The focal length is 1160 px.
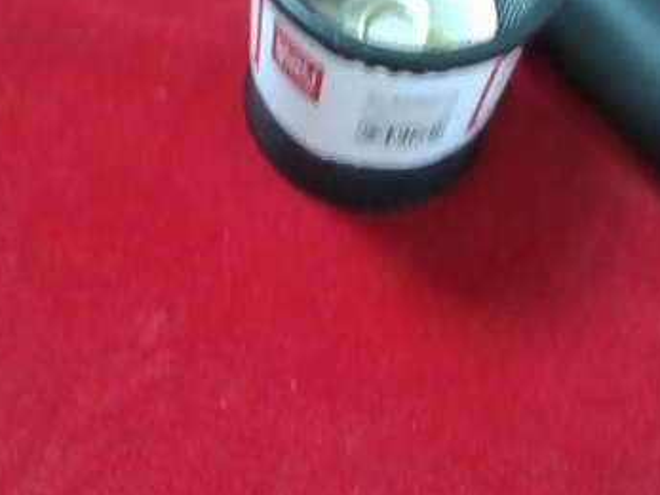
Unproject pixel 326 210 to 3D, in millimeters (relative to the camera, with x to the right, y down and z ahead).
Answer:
(-1, -12, 372)

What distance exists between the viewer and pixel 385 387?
1.157 ft

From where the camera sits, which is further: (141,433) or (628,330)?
(628,330)

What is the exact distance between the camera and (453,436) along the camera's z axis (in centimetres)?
34.9

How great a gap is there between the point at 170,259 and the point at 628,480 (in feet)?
0.51

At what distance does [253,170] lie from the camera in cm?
37.4

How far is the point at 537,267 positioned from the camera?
1.221 feet

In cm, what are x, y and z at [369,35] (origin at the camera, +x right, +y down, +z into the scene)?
(1.2, -6.2, 34.2)

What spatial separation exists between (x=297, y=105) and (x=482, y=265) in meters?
0.08

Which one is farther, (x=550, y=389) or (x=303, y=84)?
(x=550, y=389)

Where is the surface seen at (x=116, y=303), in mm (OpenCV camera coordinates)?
(-65, 17, 353)

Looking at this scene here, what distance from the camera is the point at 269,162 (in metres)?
0.38

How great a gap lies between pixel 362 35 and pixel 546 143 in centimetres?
8.2

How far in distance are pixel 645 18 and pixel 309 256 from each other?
0.13m

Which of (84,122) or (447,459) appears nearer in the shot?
(447,459)

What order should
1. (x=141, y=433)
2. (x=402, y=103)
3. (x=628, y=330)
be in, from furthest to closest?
(x=628, y=330) → (x=141, y=433) → (x=402, y=103)

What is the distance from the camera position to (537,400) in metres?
0.36

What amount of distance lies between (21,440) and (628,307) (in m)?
0.19

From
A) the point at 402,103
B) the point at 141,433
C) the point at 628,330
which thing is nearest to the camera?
the point at 402,103

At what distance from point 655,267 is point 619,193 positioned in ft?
0.09

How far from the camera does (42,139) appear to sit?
0.37m

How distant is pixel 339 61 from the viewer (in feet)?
0.98

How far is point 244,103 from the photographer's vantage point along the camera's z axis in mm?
381
